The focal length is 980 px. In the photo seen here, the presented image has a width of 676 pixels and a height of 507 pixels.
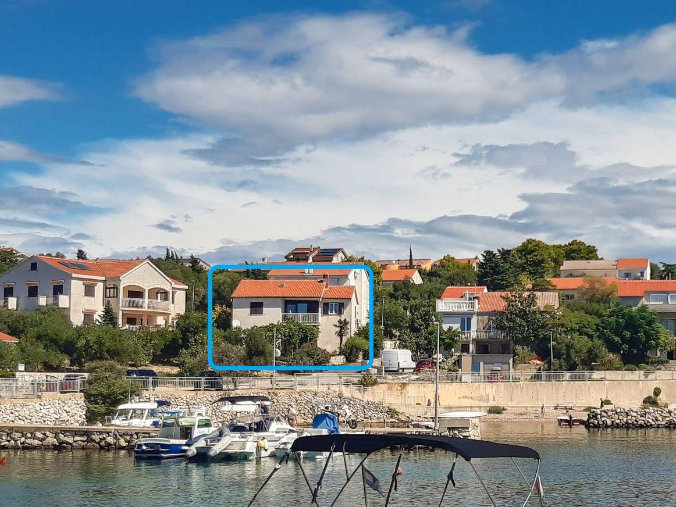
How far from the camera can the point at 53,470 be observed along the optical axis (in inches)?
1645

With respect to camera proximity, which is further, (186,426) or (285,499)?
(186,426)

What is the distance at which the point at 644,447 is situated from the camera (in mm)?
57099

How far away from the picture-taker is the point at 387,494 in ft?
50.9

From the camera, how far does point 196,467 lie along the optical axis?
44.8 meters

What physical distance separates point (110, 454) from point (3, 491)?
49.0ft

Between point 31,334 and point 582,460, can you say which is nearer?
point 582,460

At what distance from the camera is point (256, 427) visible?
174ft

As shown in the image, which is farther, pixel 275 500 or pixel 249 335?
pixel 249 335

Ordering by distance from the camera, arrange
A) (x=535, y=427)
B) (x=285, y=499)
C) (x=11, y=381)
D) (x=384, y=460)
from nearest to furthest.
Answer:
(x=285, y=499)
(x=384, y=460)
(x=11, y=381)
(x=535, y=427)

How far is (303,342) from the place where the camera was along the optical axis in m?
78.4

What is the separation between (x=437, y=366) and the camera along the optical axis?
6570 centimetres

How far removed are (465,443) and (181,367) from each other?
6153 centimetres

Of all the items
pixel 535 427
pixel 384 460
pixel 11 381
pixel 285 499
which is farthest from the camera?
pixel 535 427

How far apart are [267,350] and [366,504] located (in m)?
59.6

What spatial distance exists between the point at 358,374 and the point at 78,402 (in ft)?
77.3

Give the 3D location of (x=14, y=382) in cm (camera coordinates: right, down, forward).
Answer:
(-1939, 775, 5746)

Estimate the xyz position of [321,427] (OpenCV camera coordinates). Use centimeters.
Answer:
(-92, 959, 5349)

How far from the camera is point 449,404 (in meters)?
75.9

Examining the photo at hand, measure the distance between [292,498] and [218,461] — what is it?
50.4 ft

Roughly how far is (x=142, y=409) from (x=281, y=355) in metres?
22.0

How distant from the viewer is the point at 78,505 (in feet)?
103

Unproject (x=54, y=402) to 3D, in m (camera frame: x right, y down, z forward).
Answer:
(-17.04, 8.99, 57.80)
